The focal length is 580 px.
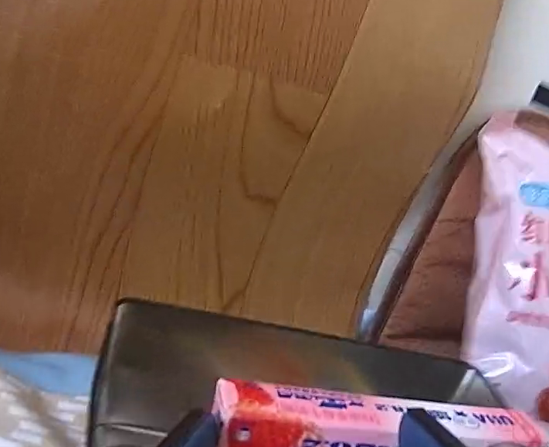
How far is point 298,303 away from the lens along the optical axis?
0.415 meters

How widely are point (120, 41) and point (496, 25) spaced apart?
0.722ft

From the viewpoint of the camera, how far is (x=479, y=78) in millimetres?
334

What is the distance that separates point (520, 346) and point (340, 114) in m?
0.181

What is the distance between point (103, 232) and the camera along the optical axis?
13.51 inches

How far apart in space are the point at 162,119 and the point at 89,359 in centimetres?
14.6

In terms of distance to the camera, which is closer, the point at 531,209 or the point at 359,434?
the point at 359,434

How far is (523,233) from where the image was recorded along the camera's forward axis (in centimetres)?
34.0

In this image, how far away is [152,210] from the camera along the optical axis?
0.346 m

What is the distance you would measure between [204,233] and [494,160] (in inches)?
7.53

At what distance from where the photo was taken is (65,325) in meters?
0.349

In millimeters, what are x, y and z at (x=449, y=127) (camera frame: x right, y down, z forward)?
(108, -62, 349)

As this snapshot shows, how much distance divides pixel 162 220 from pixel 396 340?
0.649ft

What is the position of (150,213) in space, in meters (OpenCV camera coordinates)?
(-0.075, -0.007, 0.347)

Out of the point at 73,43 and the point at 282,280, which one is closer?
the point at 73,43

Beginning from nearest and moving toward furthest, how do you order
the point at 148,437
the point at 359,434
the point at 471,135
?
the point at 359,434 < the point at 148,437 < the point at 471,135

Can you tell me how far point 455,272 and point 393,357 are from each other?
0.134 m

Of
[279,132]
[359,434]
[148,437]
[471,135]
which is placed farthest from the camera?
[471,135]

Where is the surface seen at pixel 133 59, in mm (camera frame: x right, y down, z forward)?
(-76, -88, 295)

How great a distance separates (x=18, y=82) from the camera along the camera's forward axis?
0.286 meters

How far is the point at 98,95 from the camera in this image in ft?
0.986

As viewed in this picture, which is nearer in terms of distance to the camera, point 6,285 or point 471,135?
point 6,285

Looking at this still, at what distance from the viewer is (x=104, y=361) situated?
21.8 cm
